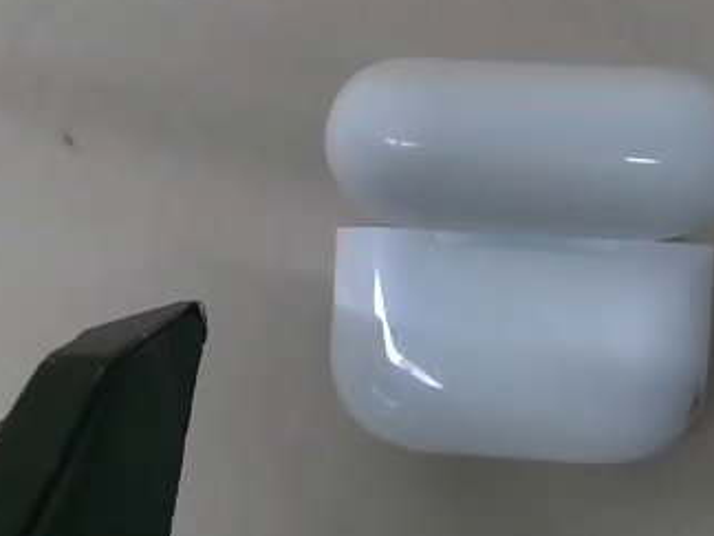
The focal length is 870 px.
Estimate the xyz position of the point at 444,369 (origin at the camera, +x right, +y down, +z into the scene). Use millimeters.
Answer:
(11, 13, 107)

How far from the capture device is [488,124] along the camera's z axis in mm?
100

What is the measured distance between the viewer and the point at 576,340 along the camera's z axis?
4.12 inches

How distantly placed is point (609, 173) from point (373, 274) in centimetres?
3.1

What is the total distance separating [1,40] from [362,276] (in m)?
0.072

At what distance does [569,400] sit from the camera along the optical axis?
0.345 feet

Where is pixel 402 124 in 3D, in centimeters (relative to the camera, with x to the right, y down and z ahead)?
(0.5, -1.7, 10.2)

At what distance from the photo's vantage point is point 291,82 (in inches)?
5.07

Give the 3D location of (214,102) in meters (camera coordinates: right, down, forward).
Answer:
(-0.021, -0.025, 0.131)

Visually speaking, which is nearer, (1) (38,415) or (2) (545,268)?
(1) (38,415)

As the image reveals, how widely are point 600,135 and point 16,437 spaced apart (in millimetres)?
67

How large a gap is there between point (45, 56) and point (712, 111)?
0.097 metres

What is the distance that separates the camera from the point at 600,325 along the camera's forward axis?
0.342ft

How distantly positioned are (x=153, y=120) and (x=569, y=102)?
0.064 m

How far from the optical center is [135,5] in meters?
0.134

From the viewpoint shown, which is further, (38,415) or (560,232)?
(560,232)

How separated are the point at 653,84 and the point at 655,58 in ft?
0.080

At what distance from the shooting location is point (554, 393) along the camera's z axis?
0.105 m

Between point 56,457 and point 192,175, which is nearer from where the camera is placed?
point 56,457

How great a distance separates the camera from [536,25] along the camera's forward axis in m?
0.123

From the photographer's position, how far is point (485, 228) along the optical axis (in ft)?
0.347
